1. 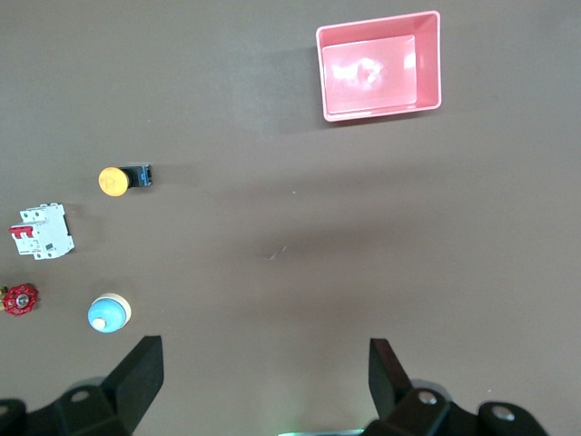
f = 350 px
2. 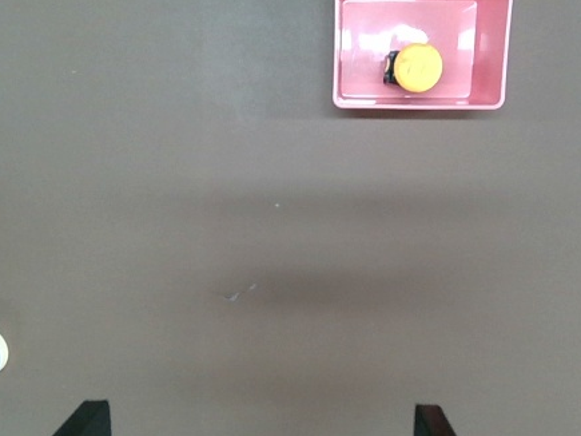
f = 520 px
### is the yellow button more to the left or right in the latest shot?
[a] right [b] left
[a] right

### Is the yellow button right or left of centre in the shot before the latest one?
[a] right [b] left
[b] left

